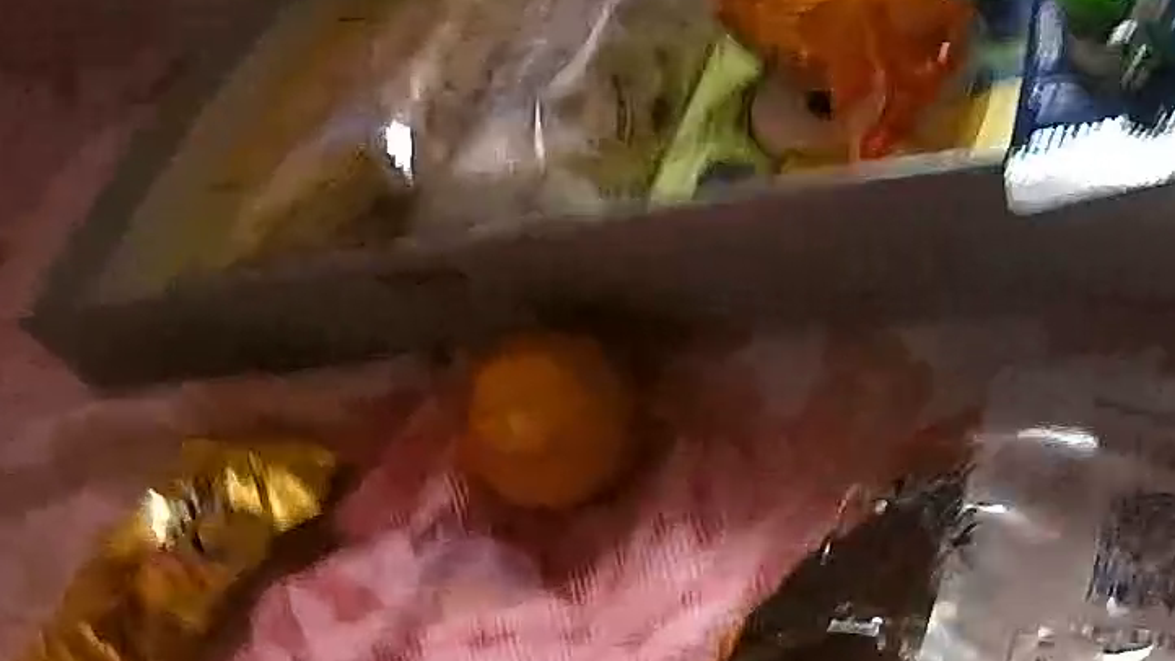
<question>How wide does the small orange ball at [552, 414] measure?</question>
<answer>It's about 3.3 cm across.</answer>
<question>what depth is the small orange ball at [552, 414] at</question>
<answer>Depth: 22.4 cm.</answer>
